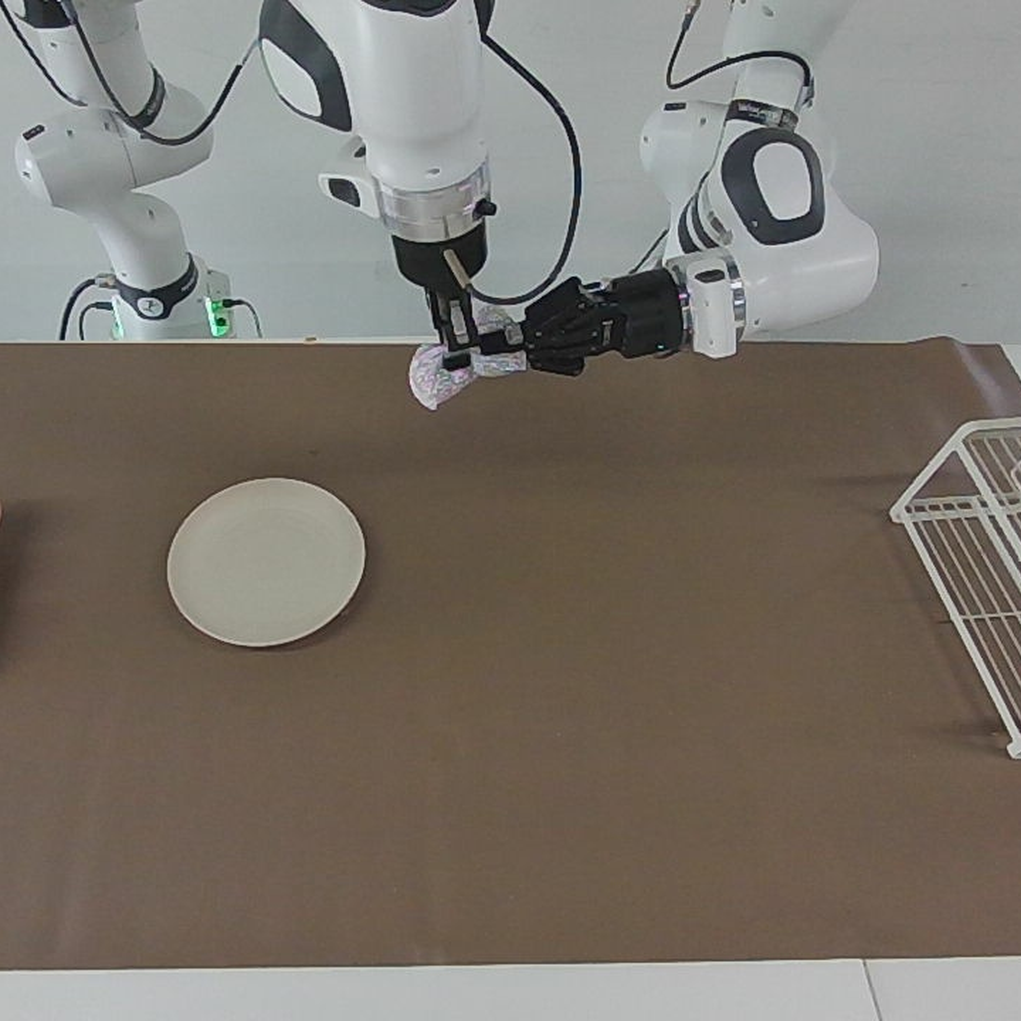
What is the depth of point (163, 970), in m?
0.774
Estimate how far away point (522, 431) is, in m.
1.152
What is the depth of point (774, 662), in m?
0.963
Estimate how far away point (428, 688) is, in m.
0.941
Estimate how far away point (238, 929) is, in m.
0.798
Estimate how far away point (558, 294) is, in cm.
75.0
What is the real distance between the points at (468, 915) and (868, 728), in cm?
46.6
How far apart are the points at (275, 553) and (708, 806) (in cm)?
54.3
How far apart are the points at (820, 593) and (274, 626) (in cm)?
63.1
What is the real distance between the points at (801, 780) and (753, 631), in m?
0.171
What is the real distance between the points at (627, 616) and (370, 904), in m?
0.417
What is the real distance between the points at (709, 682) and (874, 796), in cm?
18.9
